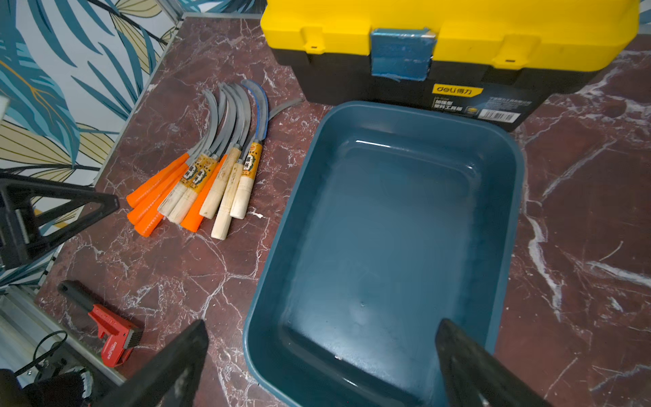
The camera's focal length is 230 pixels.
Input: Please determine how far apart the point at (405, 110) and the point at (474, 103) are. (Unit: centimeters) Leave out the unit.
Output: 8.8
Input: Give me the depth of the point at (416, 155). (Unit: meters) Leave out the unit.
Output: 0.348
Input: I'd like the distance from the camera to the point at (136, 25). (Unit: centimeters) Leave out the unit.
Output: 58.0
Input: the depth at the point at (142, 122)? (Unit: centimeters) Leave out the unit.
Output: 53.2
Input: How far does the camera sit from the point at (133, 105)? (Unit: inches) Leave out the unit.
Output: 24.2
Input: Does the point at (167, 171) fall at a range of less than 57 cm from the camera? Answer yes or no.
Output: Yes
